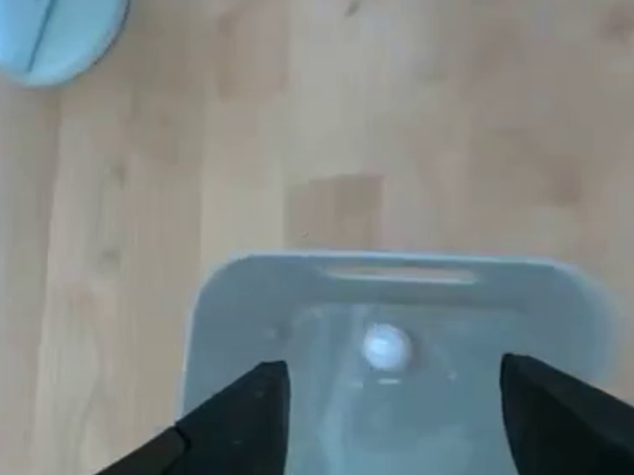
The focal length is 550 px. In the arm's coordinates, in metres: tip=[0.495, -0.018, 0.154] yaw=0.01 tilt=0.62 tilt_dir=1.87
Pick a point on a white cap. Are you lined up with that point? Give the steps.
White cap: pixel (384, 348)
Spot straight below the gripper: (429, 392)
Error right in the image ~ -0.018 m
Error up in the image ~ 0.018 m
Image right, in the arm's axes = (cos(yaw), sin(yaw)) = (cos(0.01), sin(0.01)) = (1.000, 0.010)
Image up, in the arm's axes = (-sin(yaw), cos(yaw)) = (-0.010, 1.000)
Move = error right * image right + error up * image up = -0.018 * (1.000, 0.010) + 0.018 * (-0.010, 1.000) = (-0.018, 0.018) m
Target = tip + move = (0.495, -0.018) + (-0.018, 0.018) = (0.477, 0.000) m
Length of the move = sqrt((-0.018)**2 + 0.018**2) = 0.025 m
Lined up (within 0.02 m)? 0.025 >= 0.02, so no
